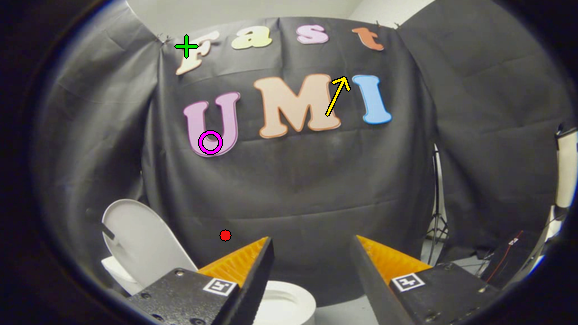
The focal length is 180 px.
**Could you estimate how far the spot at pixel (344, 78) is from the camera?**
76.5 centimeters

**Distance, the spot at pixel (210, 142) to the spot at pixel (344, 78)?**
71.4 centimeters

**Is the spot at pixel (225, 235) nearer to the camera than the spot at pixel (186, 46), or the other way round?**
The spot at pixel (225, 235)

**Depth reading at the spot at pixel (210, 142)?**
74.4 centimeters

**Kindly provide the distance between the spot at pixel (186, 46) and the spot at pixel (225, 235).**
137.2 centimeters

